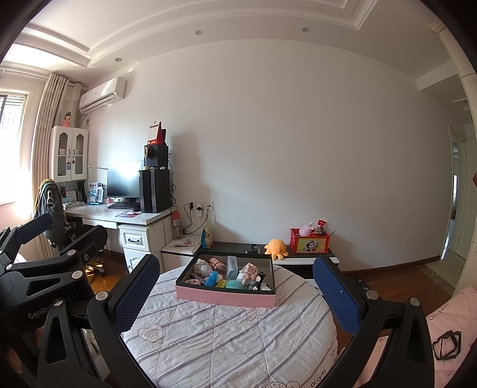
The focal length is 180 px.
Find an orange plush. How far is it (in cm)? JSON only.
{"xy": [275, 247], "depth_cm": 138.5}
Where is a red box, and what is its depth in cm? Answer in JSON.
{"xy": [310, 240], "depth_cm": 142.0}
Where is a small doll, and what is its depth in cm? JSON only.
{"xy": [249, 271], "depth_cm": 51.0}
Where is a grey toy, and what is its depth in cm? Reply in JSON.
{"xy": [201, 267], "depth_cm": 57.7}
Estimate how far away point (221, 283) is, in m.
0.53
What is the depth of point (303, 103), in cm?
146.0
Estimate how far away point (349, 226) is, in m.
1.56
